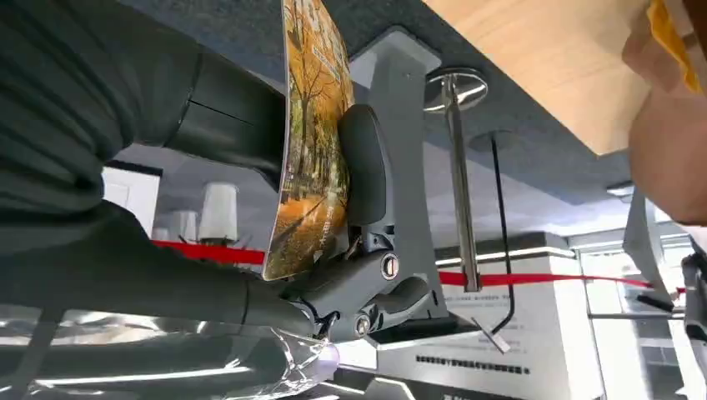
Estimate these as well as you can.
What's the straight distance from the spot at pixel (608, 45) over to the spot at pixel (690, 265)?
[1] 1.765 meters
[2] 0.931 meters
[1] 1.765 meters
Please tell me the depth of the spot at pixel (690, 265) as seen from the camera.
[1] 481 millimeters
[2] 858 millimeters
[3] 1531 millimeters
[3] 1531 millimeters
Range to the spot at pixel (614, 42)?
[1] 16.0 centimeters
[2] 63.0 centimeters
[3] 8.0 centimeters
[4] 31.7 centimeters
[4] 31.7 centimeters
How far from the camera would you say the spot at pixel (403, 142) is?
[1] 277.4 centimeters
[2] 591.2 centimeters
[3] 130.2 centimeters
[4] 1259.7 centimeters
[3] 130.2 centimeters
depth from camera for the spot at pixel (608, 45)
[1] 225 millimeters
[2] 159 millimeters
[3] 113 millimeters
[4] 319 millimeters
[4] 319 millimeters
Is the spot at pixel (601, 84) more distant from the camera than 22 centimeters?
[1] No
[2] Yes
[2] Yes
